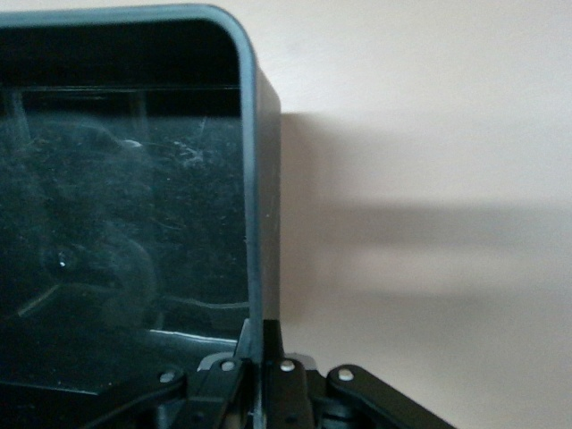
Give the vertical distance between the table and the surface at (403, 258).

0.0in

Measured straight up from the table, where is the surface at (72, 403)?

2.7in

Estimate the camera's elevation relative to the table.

10.0in

